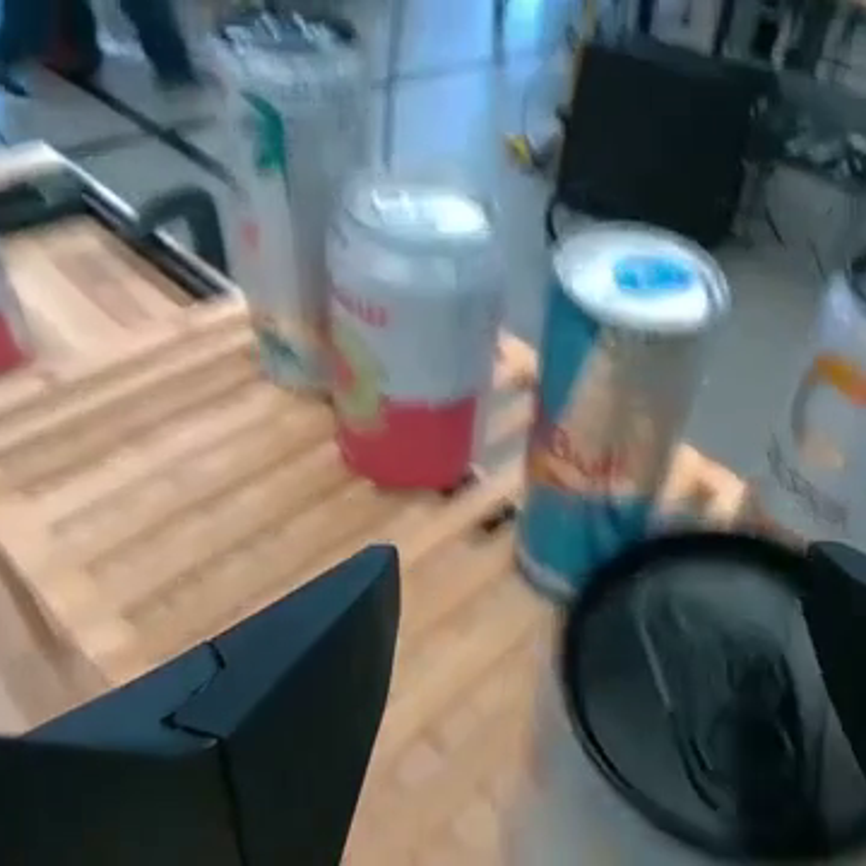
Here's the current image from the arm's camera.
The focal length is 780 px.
> Am I to the right of the pale can seen at (289, 58), meaning I should slide left?
[A] No
[B] Yes
B
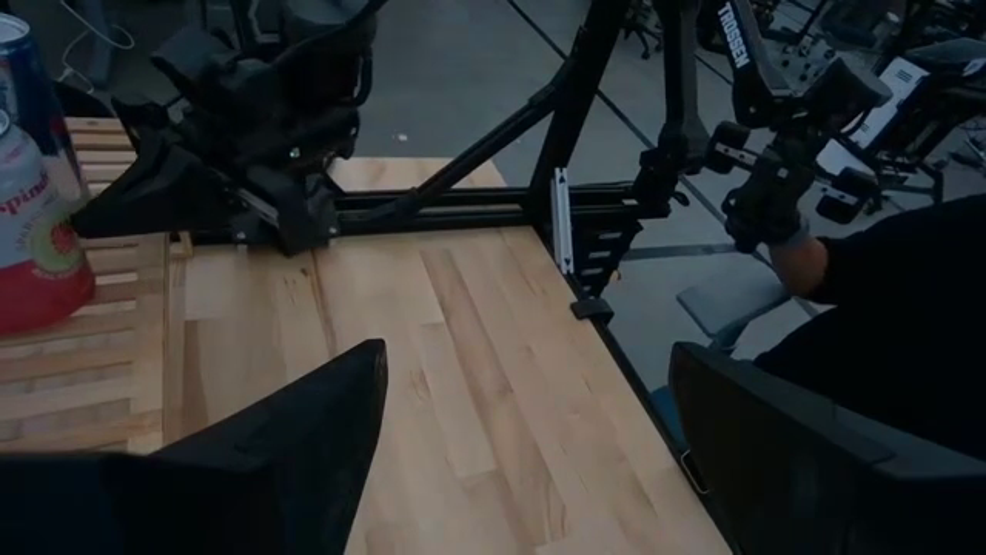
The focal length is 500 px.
> Am I to the right of the can seen at (46, 275), meaning I should slide left?
[A] Yes
[B] No
A
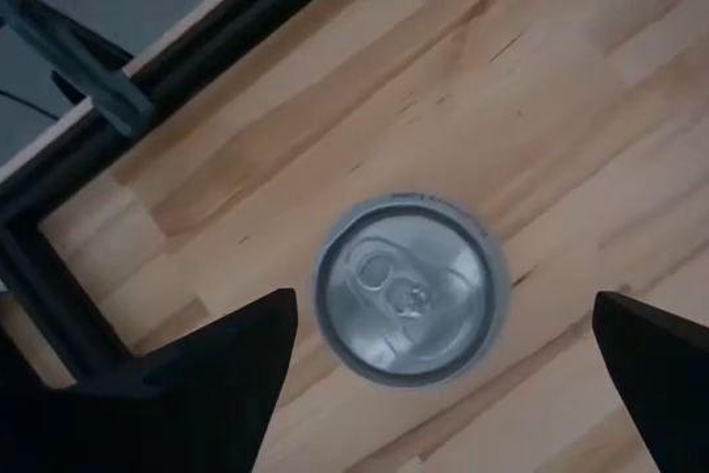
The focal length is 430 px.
> Am I to the right of the can, meaning I should slide left?
[A] No
[B] Yes
B
